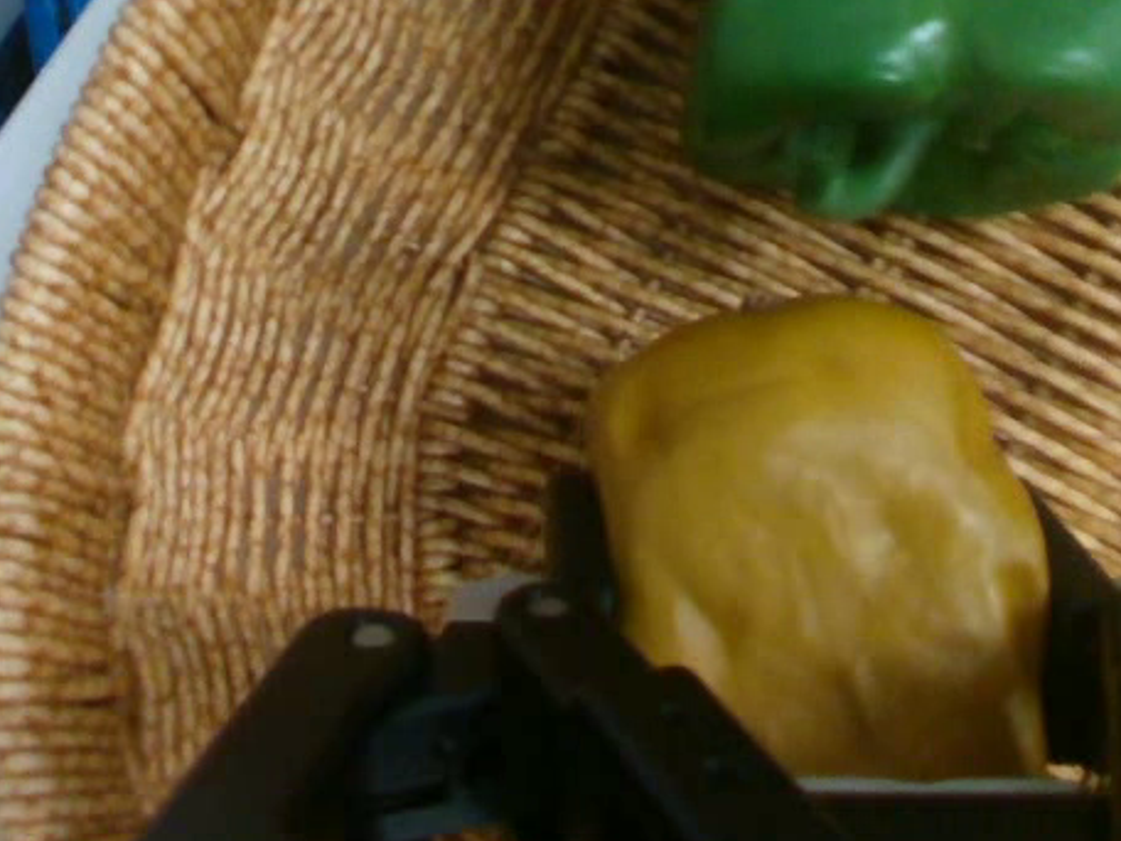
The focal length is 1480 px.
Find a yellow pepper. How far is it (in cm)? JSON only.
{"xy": [787, 434], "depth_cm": 15.9}
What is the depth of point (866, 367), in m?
0.164
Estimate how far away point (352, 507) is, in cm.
23.4
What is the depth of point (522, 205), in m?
0.246
